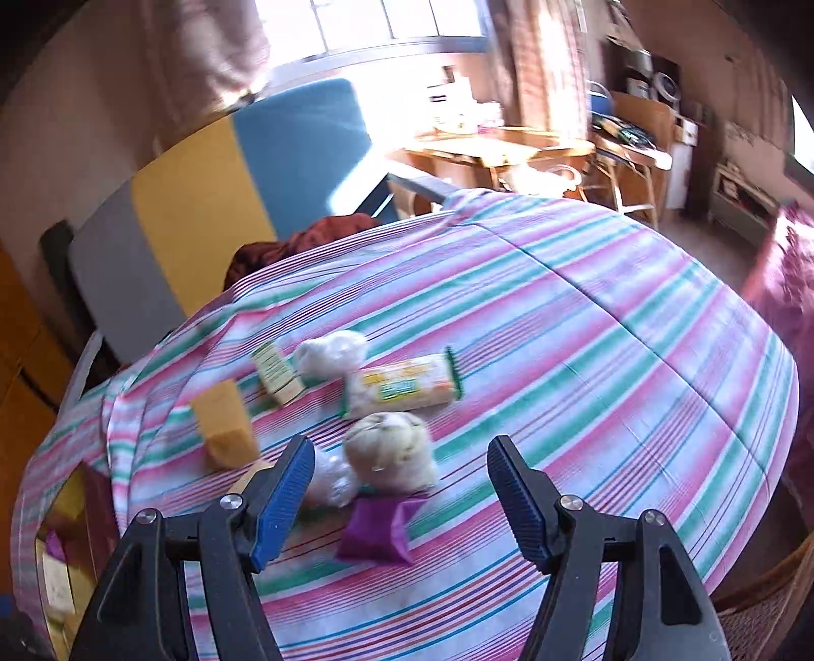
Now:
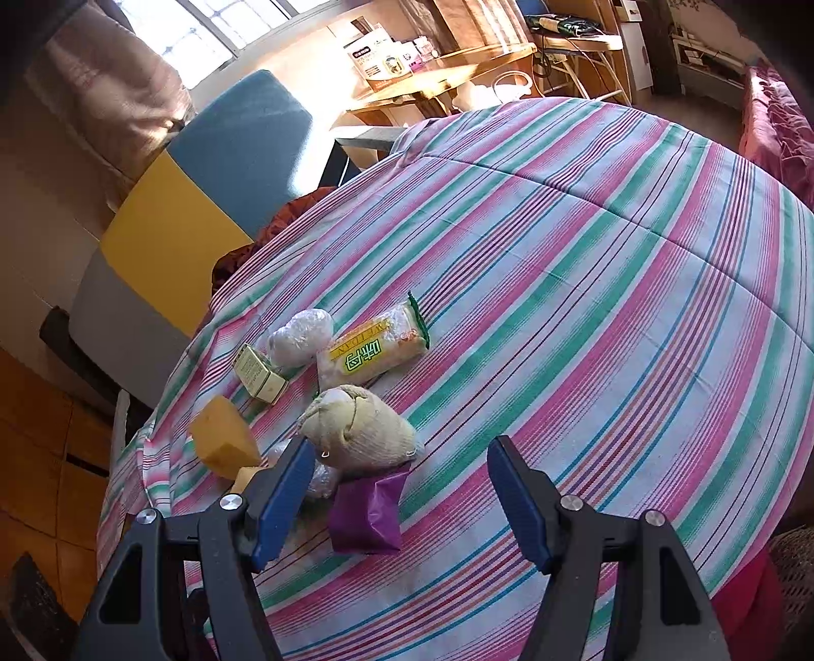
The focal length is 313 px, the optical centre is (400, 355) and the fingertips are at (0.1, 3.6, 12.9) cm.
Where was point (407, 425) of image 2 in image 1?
[434, 460]
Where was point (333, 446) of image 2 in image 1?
[387, 462]
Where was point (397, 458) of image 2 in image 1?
[419, 486]
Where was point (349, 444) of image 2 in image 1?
[402, 464]
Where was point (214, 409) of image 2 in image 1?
[228, 392]
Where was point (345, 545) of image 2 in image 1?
[355, 553]
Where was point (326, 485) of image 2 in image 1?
[342, 496]
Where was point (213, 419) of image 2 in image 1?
[224, 402]
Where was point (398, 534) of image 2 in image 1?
[406, 551]
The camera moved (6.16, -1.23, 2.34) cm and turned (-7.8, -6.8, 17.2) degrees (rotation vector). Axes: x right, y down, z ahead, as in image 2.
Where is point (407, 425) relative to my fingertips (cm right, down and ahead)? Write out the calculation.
Same point in image 1: (434, 460)
Lens distortion: small
Without the rotation = (434, 460) rotated by (7.8, 6.8, -17.2) degrees = (493, 397)
Disparity in x = 493 - 407 = 86 px
Pixels from centre = 493 - 400 = 93 px
Depth = (focal length · move right - pixels from centre · move ahead) / disparity = (313 · 6.16 - 93 · 2.34) / 86 = (1928.08 - 217.62) / 86 = 1710.46 / 86 = 19.9 cm
Right of the camera ≈ 0.5 cm
Down from the camera ≈ 4.6 cm
Offset = (right, down, depth) - fingertips = (0.5, 4.6, 19.9) - (0.1, 3.6, 12.9) = (0.4, 1.0, 7.0) cm
Would the fingertips close on that exact spot? no
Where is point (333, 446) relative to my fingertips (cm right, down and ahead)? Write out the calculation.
Same point in image 1: (387, 462)
Lens distortion: small
Without the rotation = (387, 462) rotated by (7.8, 6.8, -17.2) degrees = (449, 411)
Disparity in x = 449 - 333 = 116 px
Pixels from centre = 449 - 400 = 49 px
Depth = (focal length · move right - pixels from centre · move ahead) / disparity = (313 · 6.16 - 49 · 2.34) / 116 = (1928.08 - 114.66) / 116 = 1813.42 / 116 = 15.6 cm
Right of the camera ≈ -3.5 cm
Down from the camera ≈ 4.8 cm
Offset = (right, down, depth) - fingertips = (-3.5, 4.8, 15.6) - (0.1, 3.6, 12.9) = (-3.6, 1.2, 2.7) cm
Would the fingertips close on that exact spot? no
